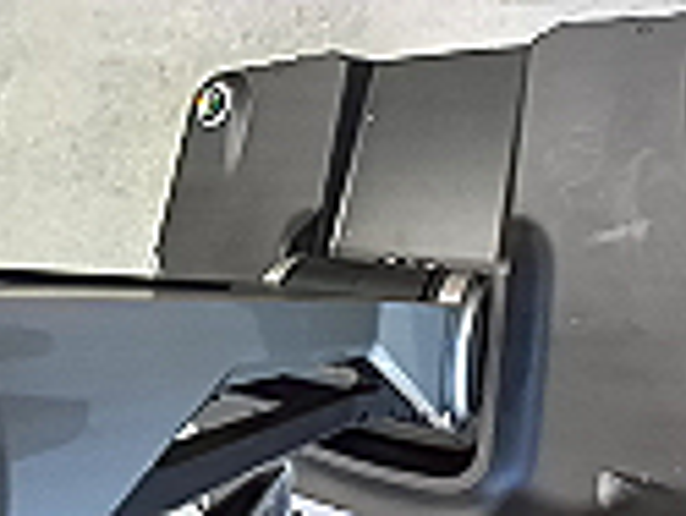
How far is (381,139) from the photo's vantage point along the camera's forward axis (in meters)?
0.54

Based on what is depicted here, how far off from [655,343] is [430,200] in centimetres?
23.4

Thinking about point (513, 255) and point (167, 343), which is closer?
point (167, 343)

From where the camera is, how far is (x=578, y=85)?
1.334 ft

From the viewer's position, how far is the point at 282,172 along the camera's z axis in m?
0.54

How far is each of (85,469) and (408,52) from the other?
774 mm

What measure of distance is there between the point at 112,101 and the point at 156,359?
1125 mm

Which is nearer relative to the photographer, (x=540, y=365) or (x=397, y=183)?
(x=540, y=365)

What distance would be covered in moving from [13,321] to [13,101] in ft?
4.76

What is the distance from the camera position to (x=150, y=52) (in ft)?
3.56

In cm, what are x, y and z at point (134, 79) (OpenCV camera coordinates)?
(-44.7, -38.5, 110.1)

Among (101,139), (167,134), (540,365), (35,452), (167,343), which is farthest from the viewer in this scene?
(101,139)

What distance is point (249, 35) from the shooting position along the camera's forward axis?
95.2 centimetres

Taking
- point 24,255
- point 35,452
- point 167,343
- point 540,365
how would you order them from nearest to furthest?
point 35,452 < point 167,343 < point 540,365 < point 24,255

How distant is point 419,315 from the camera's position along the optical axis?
0.977ft

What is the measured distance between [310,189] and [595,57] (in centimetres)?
29.0

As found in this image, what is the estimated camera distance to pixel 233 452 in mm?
209

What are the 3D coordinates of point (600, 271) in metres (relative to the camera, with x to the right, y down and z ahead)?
(0.198, 0.011, 0.368)

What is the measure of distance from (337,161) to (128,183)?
2.320ft

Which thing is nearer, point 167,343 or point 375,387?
point 167,343

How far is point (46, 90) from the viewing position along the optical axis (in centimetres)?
124.8

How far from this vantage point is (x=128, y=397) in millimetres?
155

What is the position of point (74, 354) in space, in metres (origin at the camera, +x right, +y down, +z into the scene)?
(-0.074, 0.027, 0.142)
